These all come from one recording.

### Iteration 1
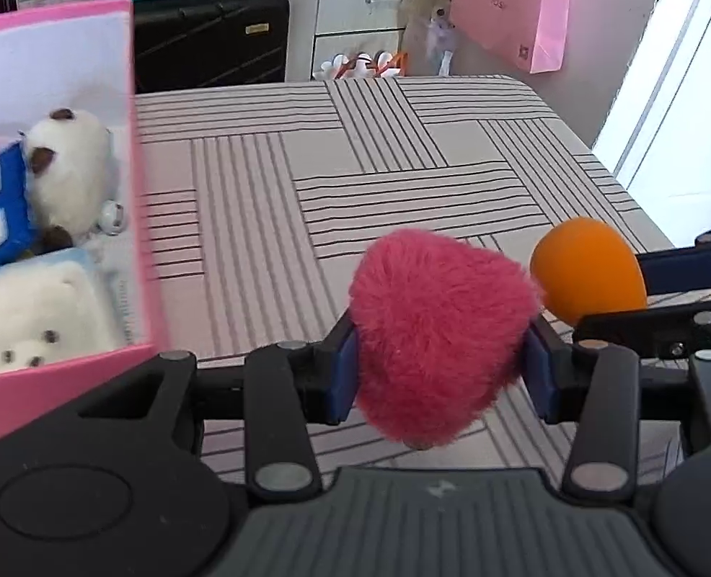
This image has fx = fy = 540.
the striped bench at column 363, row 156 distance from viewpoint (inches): 16
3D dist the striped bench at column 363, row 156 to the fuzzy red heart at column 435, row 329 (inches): 12
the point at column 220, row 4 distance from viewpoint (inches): 34

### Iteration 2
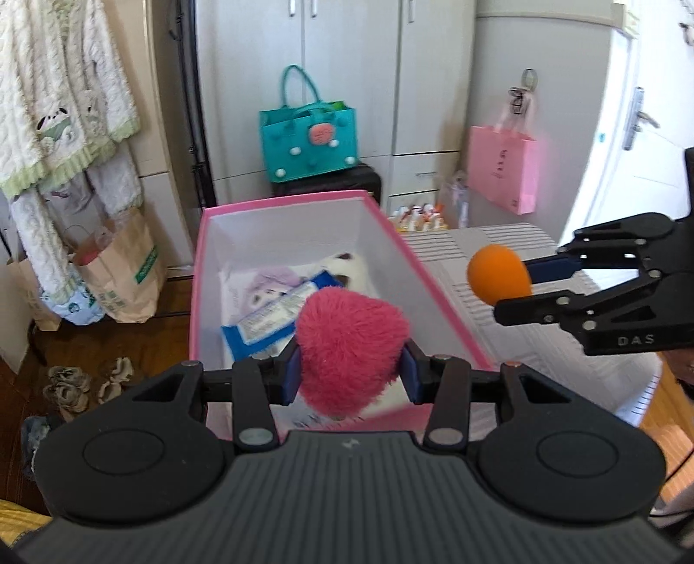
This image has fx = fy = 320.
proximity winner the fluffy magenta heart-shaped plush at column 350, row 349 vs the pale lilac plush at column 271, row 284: fluffy magenta heart-shaped plush
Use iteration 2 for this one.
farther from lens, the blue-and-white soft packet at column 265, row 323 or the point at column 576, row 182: point at column 576, row 182
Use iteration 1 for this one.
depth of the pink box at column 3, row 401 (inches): 6
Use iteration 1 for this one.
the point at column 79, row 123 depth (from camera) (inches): 12
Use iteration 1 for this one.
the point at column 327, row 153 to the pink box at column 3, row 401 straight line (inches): 12
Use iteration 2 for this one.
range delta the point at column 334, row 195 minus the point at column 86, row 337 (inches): -26
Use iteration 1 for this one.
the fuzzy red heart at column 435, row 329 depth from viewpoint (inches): 5
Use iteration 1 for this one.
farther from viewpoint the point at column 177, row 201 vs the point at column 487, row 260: point at column 177, row 201
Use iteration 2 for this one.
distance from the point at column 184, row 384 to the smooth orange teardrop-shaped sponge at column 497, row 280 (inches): 7
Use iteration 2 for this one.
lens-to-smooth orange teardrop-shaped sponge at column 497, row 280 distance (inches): 8
